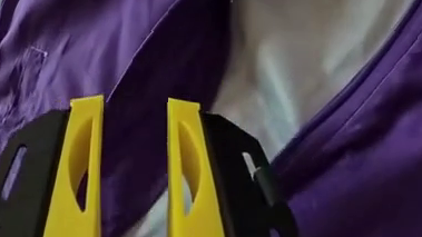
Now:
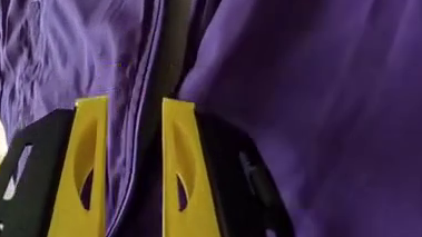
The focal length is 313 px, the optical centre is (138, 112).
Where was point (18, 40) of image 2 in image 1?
[6, 80]
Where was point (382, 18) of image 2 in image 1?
out of view
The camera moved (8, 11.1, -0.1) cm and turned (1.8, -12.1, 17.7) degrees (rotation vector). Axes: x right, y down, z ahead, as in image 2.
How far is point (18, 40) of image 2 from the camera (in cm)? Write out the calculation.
In image 1: (6, 80)
Lens distortion: too large to triangulate
Depth ≈ 41.3 cm
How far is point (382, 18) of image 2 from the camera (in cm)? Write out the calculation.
In image 1: out of view, so can't triangulate
Depth ≈ 12.5 cm
